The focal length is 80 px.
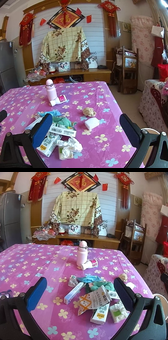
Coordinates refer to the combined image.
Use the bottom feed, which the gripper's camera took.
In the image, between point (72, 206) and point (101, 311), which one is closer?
point (101, 311)

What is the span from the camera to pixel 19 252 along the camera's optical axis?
625mm

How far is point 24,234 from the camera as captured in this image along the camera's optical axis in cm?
168.8

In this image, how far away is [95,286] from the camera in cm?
33.1

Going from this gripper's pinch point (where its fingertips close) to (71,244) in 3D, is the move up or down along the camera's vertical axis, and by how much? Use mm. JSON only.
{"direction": "up", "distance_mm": 264}

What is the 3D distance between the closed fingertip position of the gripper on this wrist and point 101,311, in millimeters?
191

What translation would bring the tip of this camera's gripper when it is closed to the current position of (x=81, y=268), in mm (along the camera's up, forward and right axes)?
(-42, 373, -11)

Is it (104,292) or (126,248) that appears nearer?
(104,292)

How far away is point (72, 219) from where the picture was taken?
4.959 feet

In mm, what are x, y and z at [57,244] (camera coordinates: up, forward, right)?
(218, 1497, -513)

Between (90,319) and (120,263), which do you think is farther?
(120,263)

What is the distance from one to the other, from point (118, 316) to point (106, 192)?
6.696ft

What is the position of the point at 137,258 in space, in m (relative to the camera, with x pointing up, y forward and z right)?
(-0.050, 1.393, 1.126)

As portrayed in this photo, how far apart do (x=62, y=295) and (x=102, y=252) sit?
1.948 ft

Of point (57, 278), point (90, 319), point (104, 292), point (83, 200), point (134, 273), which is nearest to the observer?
point (90, 319)

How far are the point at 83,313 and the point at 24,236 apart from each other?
91.96 inches

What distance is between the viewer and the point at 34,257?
57.1cm

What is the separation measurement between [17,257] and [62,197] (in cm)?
143.5

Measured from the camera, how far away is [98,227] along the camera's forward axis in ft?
5.145

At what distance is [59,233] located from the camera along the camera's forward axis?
150.4 centimetres

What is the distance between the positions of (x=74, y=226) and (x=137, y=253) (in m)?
1.428

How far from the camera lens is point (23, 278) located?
349mm

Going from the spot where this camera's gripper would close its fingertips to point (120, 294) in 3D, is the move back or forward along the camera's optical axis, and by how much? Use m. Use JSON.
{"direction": "back", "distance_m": 0.041}

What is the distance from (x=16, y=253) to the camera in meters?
0.595

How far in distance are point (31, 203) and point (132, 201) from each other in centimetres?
251.9

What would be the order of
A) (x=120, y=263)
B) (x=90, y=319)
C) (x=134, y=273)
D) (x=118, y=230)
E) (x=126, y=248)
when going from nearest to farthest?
(x=90, y=319) < (x=134, y=273) < (x=120, y=263) < (x=126, y=248) < (x=118, y=230)

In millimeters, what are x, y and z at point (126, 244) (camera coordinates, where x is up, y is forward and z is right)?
(249, 1518, 912)
